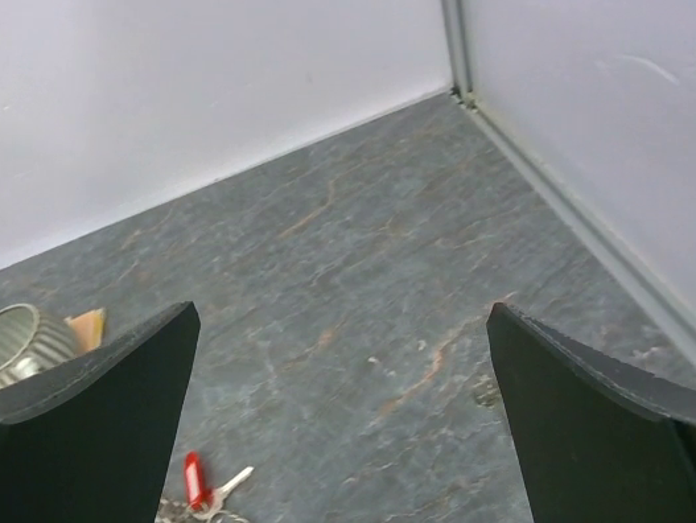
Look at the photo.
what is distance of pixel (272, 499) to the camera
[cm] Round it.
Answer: ~42cm.
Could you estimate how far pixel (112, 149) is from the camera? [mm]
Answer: ~706mm.
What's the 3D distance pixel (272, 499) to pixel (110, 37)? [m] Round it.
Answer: ~0.55m.
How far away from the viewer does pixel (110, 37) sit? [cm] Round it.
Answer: ~61cm.
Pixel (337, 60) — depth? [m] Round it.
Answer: ~0.70m.
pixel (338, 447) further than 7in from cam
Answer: Yes.
